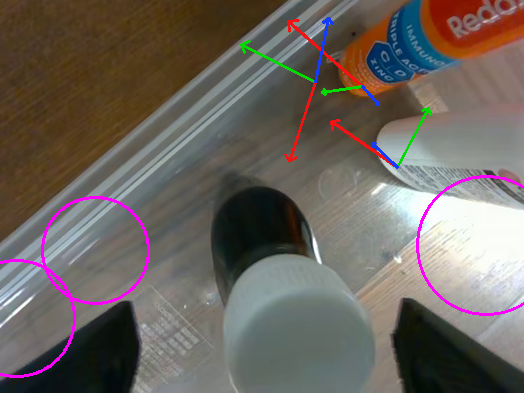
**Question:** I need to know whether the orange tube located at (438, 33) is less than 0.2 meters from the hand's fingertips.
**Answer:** Yes

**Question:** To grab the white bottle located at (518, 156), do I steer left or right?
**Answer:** For alignment with the white bottle located at (518, 156), the direction of travel is right.

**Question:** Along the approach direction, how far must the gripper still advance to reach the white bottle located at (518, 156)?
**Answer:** Ignoring sideways offset, the white bottle located at (518, 156) is ahead of the fingertips along the tool axis by 0.03 meters.

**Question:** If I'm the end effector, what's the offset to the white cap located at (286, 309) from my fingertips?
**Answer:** For the jaws to reach the white cap located at (286, 309), they need to travel 0.00 meters to the right, 0.02 meters up and 0.01 meters back.

